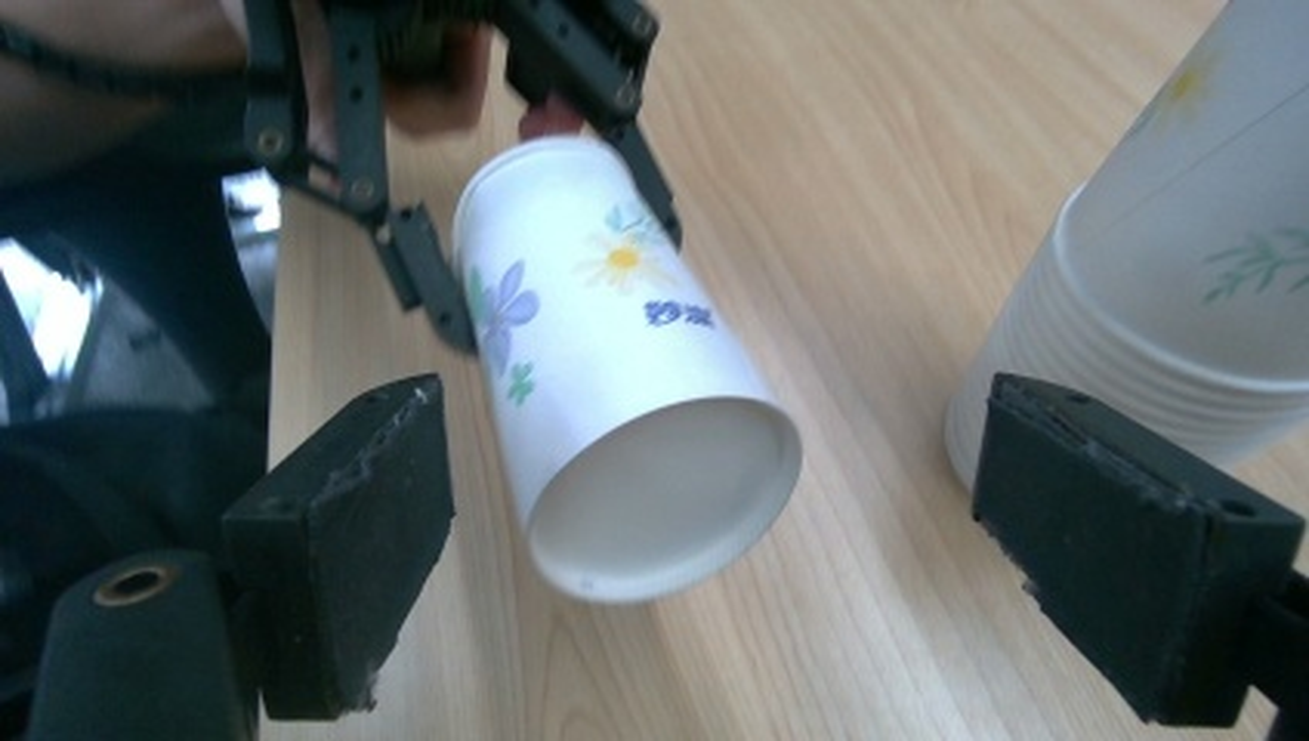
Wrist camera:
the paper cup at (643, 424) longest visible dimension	4.2 inches
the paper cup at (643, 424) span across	2.1 inches
